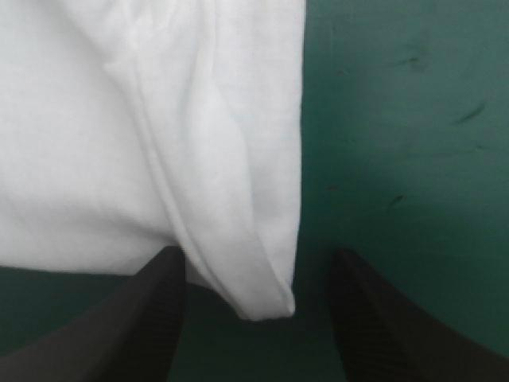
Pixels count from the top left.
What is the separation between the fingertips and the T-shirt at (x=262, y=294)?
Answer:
0.007 m
